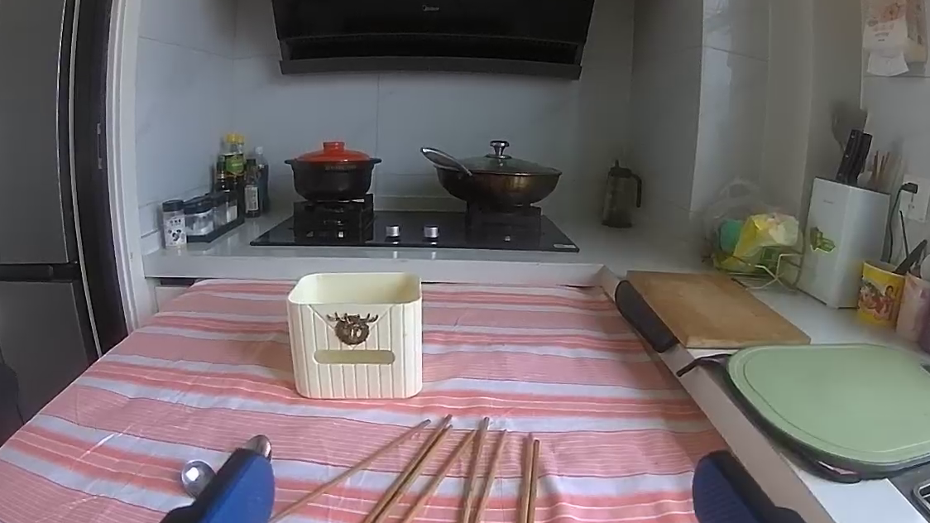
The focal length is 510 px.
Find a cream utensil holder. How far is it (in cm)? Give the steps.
Location: (354, 328)
Opposite edges: (290, 335), (421, 335)
Span in pixels = 421 - 290 = 131 px
Actual span ≈ 15.8 cm
Distance = focal length × actual span / span in pixels = 510 × 15.8 / 131 = 61.5 cm
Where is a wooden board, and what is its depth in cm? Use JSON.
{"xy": [707, 309], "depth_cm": 74.8}
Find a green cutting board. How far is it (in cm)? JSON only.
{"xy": [873, 410], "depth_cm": 45.7}
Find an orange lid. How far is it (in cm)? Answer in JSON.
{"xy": [331, 152], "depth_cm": 120.5}
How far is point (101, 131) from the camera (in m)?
0.804
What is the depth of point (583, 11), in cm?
121.7
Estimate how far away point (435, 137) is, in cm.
149.4
